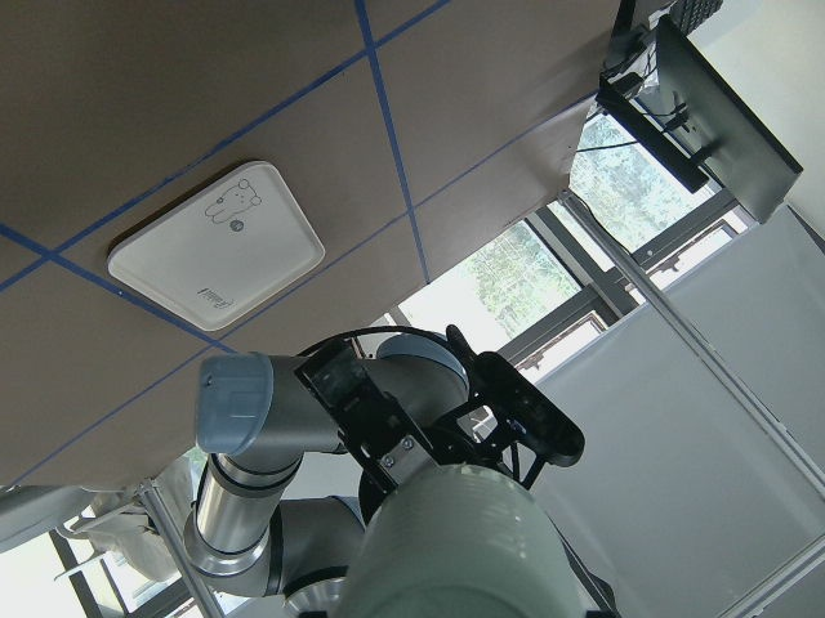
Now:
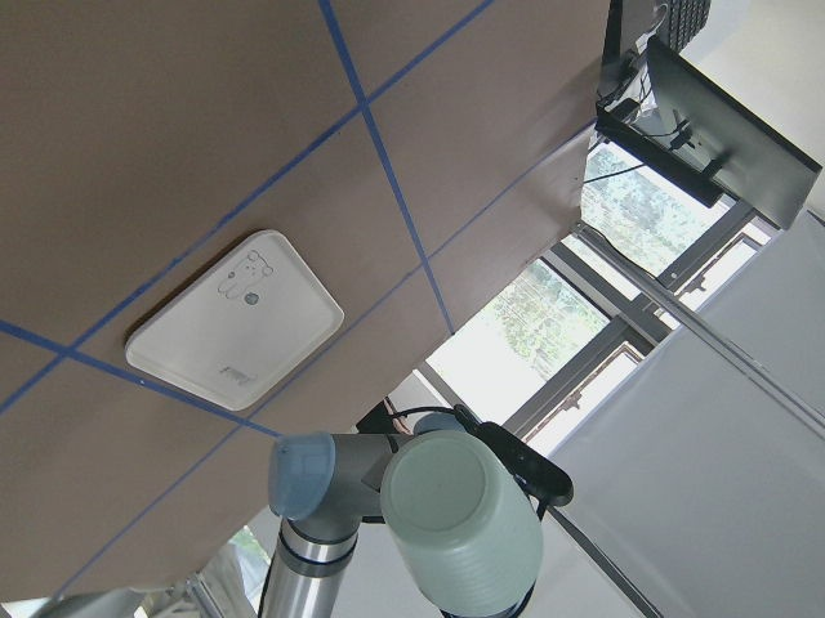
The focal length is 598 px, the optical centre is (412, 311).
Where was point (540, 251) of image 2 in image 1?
[525, 213]
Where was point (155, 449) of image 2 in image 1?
[126, 359]
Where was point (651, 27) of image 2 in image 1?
[665, 5]
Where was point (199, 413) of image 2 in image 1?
[172, 330]
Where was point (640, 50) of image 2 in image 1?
[651, 26]
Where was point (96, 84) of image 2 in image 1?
out of view
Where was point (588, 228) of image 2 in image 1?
[574, 197]
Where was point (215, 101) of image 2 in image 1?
[225, 26]
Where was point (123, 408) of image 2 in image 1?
[99, 316]
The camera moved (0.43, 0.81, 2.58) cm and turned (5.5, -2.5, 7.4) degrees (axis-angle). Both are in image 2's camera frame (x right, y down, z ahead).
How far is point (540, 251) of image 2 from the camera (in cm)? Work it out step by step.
Same point in image 1: (525, 213)
Lens distortion: small
With the camera's turn undone = (525, 213) rotated by (-5.5, 2.5, -7.4) degrees = (541, 255)
Parallax in y = 255 - 251 = 4 px, too small to triangulate
Estimated depth: about 137.3 cm
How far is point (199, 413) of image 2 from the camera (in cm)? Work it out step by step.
Same point in image 1: (172, 330)
Lens distortion: small
With the camera's turn undone = (172, 330) rotated by (-5.5, 2.5, -7.4) degrees = (208, 416)
Parallax in x = 208 - 199 = 9 px, too small to triangulate
Estimated depth: about 87.1 cm
